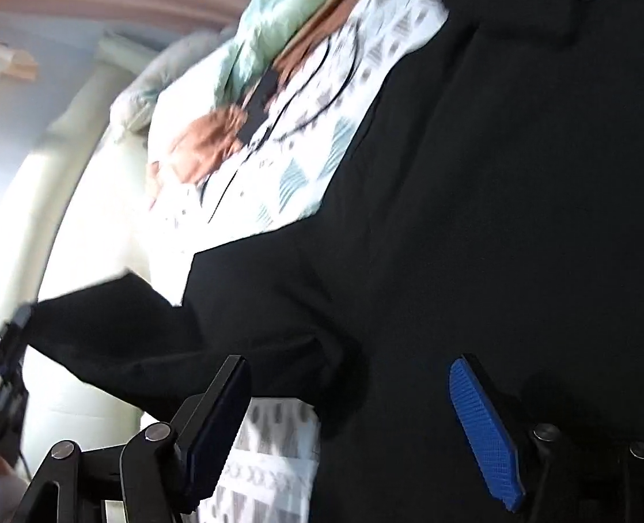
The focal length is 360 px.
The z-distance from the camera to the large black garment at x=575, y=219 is 4.2 in.
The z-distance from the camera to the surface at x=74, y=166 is 37.6 in.
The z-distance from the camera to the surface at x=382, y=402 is 6.5 in.
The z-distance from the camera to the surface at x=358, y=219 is 8.8 in.
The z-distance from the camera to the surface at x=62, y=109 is 38.2 in.
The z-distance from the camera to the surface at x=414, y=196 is 7.3 in.
